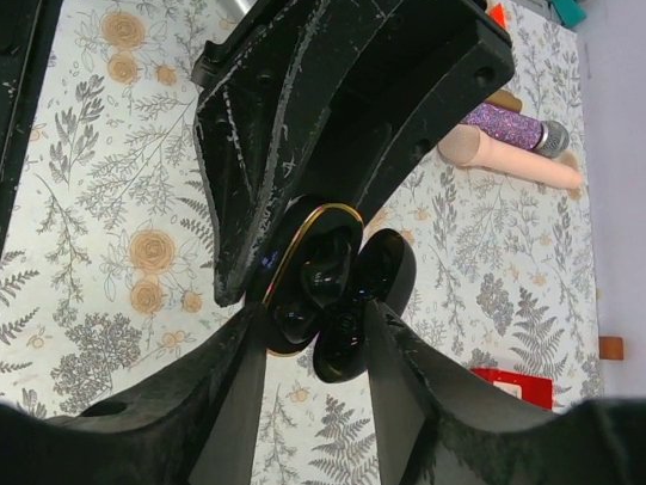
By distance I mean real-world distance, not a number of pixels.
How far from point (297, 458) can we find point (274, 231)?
1.195 ft

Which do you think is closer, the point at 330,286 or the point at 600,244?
the point at 330,286

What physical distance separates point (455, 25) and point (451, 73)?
0.63 inches

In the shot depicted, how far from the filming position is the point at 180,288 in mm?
461

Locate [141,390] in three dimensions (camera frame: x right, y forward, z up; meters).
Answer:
(-0.030, 0.085, -0.025)

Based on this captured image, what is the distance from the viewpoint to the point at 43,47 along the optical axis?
45.4cm

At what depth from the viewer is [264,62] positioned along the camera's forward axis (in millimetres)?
178

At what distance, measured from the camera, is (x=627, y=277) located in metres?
0.698

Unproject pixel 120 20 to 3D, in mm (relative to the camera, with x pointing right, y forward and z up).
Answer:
(-194, 491, 211)

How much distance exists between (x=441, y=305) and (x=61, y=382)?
39.0cm

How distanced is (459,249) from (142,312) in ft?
1.202

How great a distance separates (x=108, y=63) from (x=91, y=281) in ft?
0.668

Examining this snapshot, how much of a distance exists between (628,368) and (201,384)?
73.8 cm

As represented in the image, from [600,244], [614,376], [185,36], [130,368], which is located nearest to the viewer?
[130,368]

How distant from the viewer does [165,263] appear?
46.1 cm

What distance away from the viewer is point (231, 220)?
0.185 metres

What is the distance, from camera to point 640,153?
2.340 feet

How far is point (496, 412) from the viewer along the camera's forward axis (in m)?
0.070

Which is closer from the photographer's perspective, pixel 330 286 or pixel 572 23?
pixel 330 286

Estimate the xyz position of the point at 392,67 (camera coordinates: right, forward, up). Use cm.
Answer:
(2.5, 18.8, 6.3)

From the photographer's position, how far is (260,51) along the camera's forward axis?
0.578ft

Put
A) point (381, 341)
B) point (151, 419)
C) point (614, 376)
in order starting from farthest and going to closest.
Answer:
point (614, 376) → point (381, 341) → point (151, 419)

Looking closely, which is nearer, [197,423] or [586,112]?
[197,423]
